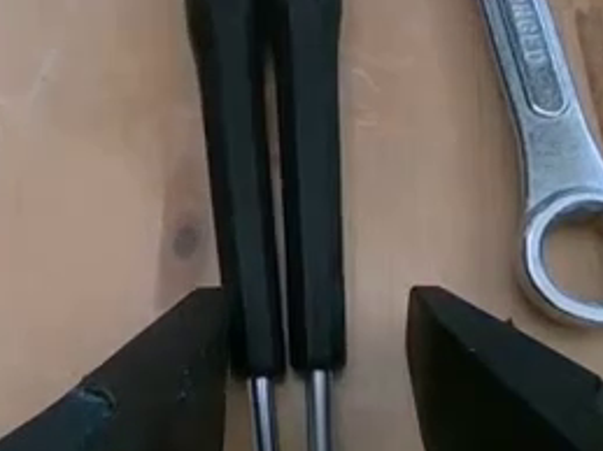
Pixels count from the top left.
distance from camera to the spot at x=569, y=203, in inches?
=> 4.6 inches
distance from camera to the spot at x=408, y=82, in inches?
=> 5.1 inches
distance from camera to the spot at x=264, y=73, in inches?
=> 4.9 inches
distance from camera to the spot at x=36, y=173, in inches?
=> 5.0 inches
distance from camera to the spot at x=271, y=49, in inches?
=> 4.9 inches
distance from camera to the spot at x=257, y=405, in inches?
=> 4.4 inches
